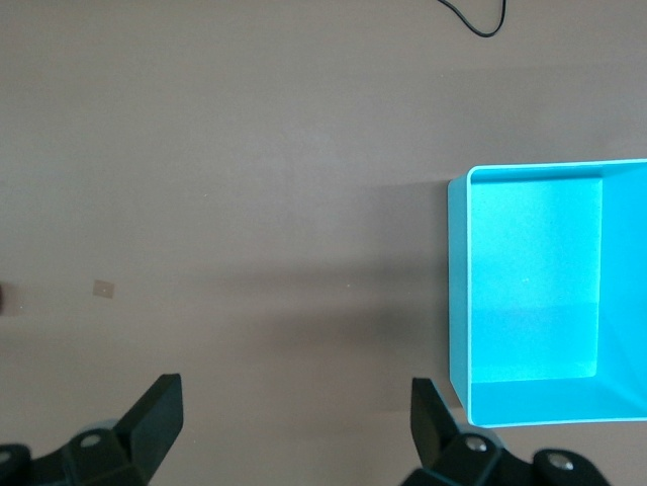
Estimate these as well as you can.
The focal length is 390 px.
Query: Let me know the depth of pixel (362, 179).
Result: 544 millimeters
Query: Depth to pixel (278, 169), please.
Result: 542 millimeters
Query: Report the depth value at pixel (239, 94).
Result: 532 millimeters
Query: how about pixel (578, 294), is it farther than 200 millimeters from the camera
Result: Yep
Query: what is distance of pixel (513, 127) to the camera
Result: 538 millimeters
Query: how far away is pixel (447, 55) from the camera in this shot
Result: 528 millimeters
Query: Range to pixel (342, 260)?
Result: 554 millimeters
Query: Measure pixel (278, 169) to pixel (513, 127), straight line.
Result: 330 millimeters
